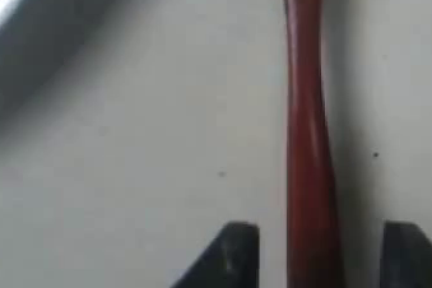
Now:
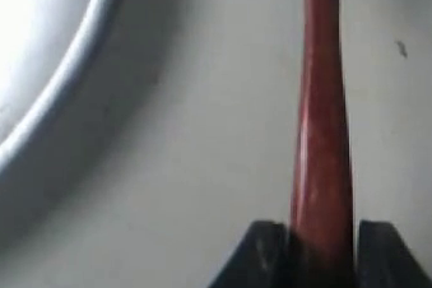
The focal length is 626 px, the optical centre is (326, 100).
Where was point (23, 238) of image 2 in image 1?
out of view
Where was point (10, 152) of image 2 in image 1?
out of view
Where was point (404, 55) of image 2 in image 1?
out of view
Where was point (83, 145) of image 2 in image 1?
[52, 42]
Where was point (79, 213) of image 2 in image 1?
[49, 113]
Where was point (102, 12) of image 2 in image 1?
out of view
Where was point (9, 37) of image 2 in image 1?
out of view
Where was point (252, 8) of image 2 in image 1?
out of view
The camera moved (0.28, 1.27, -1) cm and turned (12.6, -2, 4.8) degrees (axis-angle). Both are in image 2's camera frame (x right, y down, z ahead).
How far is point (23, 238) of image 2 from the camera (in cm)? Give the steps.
In image 1: out of view, so can't triangulate
Depth ≈ 15.3 cm
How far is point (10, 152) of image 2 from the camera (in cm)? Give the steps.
In image 1: out of view, so can't triangulate
Depth ≈ 14.3 cm
